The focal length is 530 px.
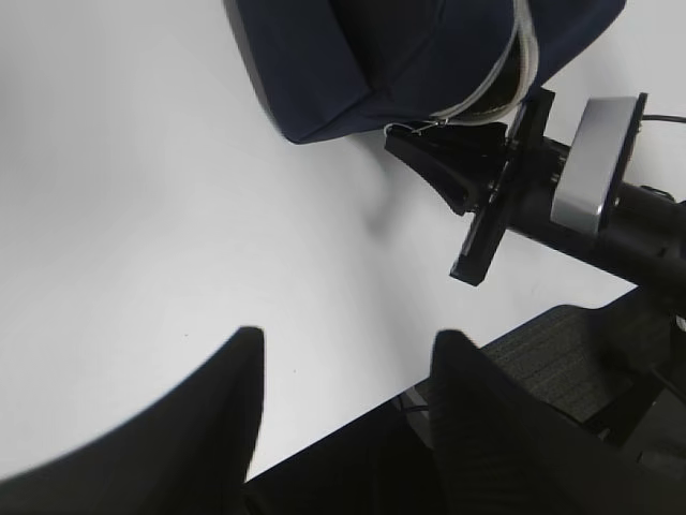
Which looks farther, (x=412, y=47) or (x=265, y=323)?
(x=265, y=323)

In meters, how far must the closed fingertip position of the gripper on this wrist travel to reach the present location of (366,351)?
0.291

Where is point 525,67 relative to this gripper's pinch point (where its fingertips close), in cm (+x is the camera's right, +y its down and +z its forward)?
(8.1, -11.0, 12.1)

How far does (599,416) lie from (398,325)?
28.0cm

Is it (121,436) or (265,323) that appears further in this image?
(265,323)

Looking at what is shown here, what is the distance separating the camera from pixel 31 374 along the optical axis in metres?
0.320

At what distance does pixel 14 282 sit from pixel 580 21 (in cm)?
33.6

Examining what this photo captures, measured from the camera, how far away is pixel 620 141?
9.55 inches

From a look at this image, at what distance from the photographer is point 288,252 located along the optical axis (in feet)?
1.260

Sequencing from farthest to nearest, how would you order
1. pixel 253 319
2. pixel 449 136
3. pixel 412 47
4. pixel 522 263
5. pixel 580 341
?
pixel 580 341 > pixel 522 263 > pixel 253 319 > pixel 449 136 > pixel 412 47

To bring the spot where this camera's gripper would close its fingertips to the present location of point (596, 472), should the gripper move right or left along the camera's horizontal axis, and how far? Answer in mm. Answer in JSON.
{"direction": "right", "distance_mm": 29}

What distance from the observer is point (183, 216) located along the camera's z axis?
0.356 meters

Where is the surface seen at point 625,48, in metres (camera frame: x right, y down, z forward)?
(0.276, -0.186, 0.520)

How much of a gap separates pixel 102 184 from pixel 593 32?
0.956 feet

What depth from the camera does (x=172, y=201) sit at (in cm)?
35.3

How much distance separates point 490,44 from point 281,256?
0.690ft

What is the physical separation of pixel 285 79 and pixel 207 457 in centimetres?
30.1

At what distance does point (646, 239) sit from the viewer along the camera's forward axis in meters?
0.256

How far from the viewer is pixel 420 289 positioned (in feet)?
1.398

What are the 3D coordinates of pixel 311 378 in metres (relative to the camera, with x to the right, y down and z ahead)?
(-0.023, 0.102, 0.388)

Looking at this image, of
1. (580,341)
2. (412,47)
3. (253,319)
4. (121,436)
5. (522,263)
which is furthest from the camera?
(580,341)

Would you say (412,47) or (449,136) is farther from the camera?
(449,136)

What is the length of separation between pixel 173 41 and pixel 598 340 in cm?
139.3

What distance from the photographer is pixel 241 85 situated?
0.373 metres

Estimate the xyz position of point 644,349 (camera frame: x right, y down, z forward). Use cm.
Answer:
(83.9, 30.5, 148.1)

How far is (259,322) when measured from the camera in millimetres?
374

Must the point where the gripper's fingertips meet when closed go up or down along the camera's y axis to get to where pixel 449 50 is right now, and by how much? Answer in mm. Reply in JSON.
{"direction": "up", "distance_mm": 115}
